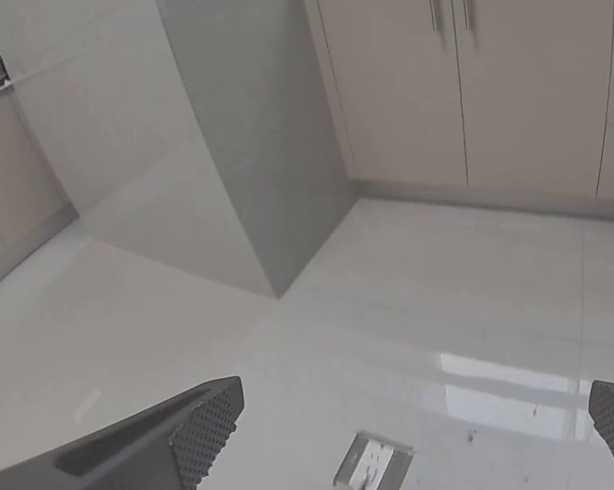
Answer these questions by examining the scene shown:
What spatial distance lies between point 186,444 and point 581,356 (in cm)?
82.4

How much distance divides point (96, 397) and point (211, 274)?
491 mm

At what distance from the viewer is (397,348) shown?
820 millimetres

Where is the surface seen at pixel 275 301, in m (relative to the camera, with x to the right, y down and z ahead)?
(-0.089, 0.158, 1.069)

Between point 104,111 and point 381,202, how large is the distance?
0.909 metres

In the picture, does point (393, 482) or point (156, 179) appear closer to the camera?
point (393, 482)

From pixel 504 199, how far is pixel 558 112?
0.364 meters

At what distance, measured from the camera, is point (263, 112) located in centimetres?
89.5

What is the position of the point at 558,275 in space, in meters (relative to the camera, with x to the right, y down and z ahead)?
(0.625, 0.092, 0.797)

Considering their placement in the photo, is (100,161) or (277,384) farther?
(100,161)

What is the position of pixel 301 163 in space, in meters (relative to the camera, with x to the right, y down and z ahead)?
(-0.020, -0.229, 1.048)

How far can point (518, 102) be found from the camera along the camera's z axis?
30.29 inches

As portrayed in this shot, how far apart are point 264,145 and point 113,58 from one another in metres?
0.416

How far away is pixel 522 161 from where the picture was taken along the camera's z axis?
2.828 feet

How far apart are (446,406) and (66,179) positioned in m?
1.631

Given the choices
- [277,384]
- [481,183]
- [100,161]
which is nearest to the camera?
[277,384]

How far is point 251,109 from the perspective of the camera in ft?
2.825

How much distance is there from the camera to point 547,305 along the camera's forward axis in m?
0.749

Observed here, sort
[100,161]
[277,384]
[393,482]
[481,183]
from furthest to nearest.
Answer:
[100,161]
[481,183]
[277,384]
[393,482]

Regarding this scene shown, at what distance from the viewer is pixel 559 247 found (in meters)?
0.862

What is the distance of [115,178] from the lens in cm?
116.3

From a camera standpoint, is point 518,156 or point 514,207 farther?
point 514,207

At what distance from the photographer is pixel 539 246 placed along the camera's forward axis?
2.928 ft
